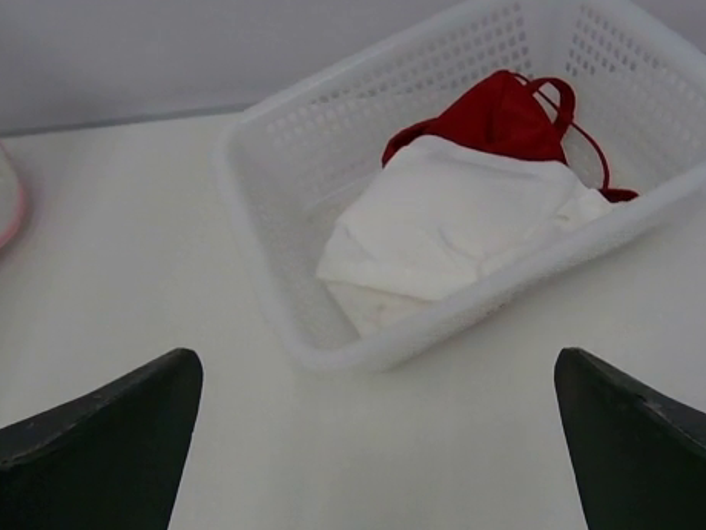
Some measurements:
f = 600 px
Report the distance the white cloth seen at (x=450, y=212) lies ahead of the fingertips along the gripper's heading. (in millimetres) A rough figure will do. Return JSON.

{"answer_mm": 236}

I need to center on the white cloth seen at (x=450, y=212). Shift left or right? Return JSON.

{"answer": "right"}

